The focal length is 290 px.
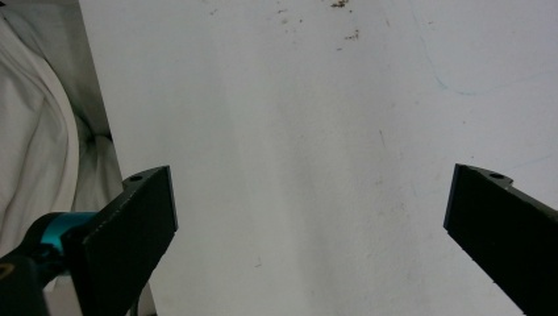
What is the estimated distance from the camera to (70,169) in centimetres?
33.4

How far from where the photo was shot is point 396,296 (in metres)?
0.245

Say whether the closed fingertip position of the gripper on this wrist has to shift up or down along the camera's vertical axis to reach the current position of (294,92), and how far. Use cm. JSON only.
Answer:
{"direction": "up", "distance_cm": 6.6}

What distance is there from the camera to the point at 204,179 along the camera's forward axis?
0.844 ft

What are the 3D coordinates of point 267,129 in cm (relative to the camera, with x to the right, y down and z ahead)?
(-1.0, -2.5, 25.9)

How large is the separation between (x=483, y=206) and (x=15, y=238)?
1.348ft

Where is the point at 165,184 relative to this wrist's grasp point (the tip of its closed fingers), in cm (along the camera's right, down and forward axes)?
(-4.6, 0.2, -1.9)

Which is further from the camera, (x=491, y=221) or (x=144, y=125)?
(x=144, y=125)

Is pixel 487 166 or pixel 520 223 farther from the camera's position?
pixel 487 166

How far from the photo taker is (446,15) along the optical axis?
262 mm

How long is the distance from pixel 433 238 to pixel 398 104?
0.401ft

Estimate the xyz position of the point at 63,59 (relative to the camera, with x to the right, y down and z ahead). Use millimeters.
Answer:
(-266, -121, 352)

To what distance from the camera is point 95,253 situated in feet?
0.198

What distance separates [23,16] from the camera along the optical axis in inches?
13.63

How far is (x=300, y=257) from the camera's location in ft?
0.820

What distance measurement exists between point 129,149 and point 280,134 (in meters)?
0.139

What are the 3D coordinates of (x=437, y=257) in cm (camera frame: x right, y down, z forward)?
(13.8, 8.7, 24.7)

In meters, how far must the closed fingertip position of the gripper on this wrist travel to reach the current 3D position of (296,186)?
0.144

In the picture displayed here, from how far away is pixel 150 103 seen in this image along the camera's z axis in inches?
10.38

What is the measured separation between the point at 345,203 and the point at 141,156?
189 millimetres

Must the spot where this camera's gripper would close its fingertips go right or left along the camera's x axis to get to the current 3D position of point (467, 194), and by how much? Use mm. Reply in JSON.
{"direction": "right", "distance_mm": 49}

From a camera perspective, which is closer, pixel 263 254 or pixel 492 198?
pixel 492 198

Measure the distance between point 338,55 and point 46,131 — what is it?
0.331m

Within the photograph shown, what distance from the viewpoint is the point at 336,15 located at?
0.265 m

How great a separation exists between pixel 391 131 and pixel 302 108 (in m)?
0.083
